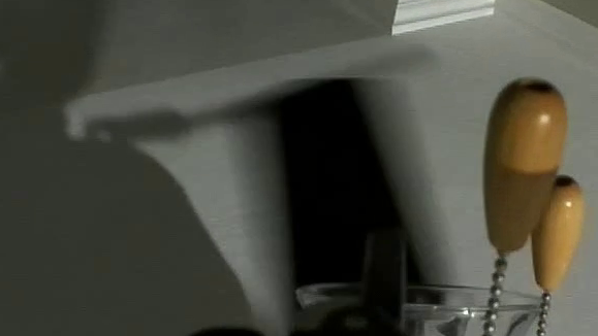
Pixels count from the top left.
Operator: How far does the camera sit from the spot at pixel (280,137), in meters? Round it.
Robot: 1.39 meters.
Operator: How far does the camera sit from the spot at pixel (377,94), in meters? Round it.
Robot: 1.55 meters.
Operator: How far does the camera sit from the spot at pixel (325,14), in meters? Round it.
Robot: 1.89 meters.
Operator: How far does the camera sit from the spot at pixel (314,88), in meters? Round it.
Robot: 1.56 meters.
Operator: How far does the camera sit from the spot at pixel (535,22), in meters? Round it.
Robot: 1.86 meters.
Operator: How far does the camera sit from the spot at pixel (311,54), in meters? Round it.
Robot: 1.70 meters.
